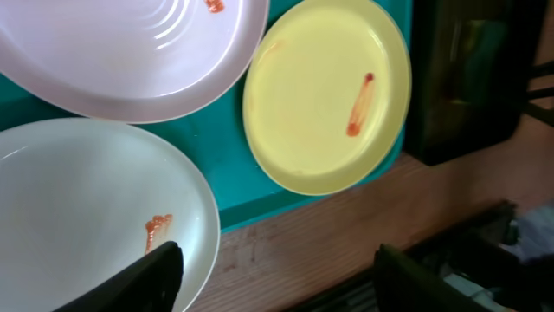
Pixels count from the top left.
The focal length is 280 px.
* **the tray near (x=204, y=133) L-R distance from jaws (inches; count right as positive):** -2.5
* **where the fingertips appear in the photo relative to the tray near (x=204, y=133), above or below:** below
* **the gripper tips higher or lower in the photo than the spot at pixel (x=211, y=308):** higher
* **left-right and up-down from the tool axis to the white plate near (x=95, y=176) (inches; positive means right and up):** -5.4, -1.3
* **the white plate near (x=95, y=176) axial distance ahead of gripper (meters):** 0.112
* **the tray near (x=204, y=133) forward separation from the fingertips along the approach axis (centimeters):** 15.4
